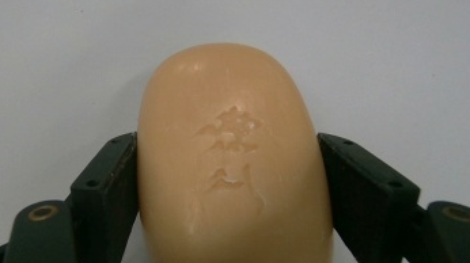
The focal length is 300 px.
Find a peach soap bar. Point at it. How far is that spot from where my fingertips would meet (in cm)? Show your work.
Where the fingertips would meet: at (222, 156), depth: about 11.4 cm
Peach soap bar: at (234, 194), depth: about 7.5 cm
Forward = object depth - fingertip depth = 7.5 - 11.4 = -3.9 cm
Right of the fingertips: about 0.0 cm
Down from the fingertips: about 0.7 cm
Straight-line distance = sqrt(forward^2 + right^2 + down^2) = sqrt((-3.9)^2 + 0.0^2 + 0.7^2) = 4.0 cm
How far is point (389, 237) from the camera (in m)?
0.07
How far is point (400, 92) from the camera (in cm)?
13.4
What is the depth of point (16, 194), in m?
0.12
